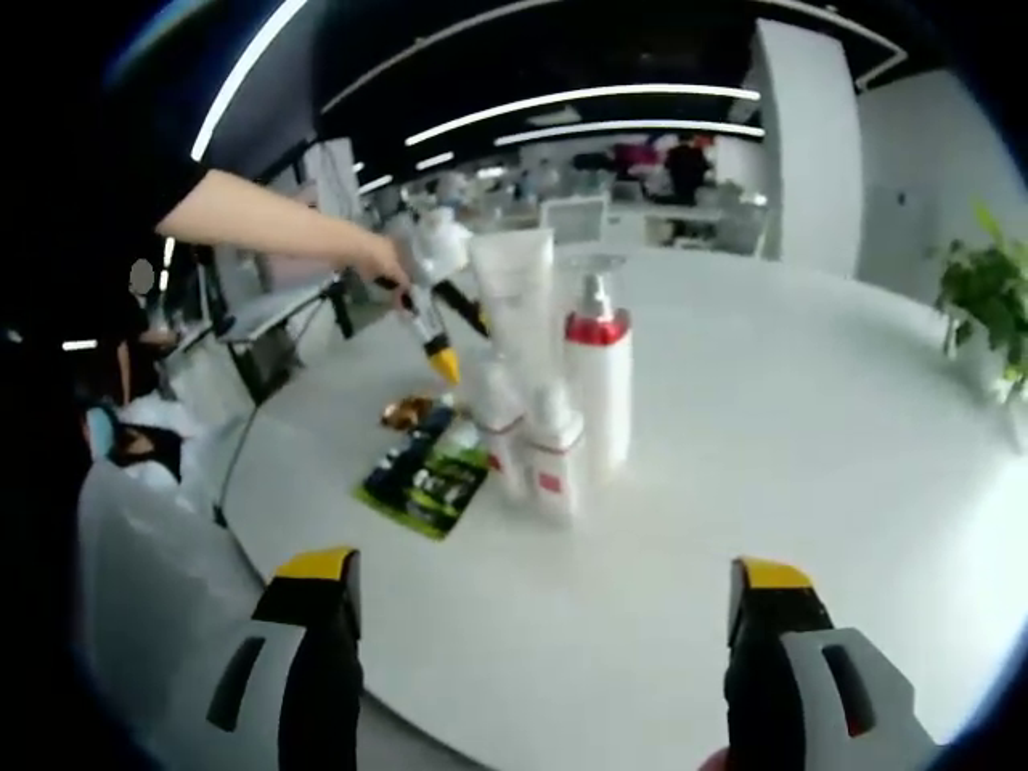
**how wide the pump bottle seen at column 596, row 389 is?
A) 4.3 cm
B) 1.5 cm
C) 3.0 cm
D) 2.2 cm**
A

